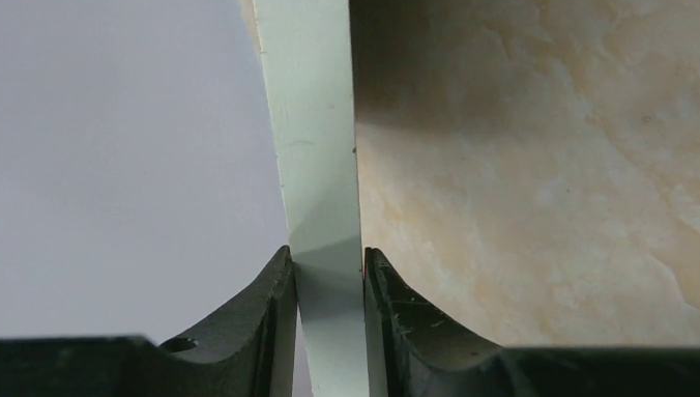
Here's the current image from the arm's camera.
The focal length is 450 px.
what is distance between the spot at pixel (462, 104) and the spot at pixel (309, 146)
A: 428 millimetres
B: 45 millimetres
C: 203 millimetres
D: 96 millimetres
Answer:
C
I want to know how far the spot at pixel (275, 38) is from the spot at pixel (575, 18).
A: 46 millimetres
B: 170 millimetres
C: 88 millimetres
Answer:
B
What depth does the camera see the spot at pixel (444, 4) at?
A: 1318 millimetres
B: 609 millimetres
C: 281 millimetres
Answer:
C
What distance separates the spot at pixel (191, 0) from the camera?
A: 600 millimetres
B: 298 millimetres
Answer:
A
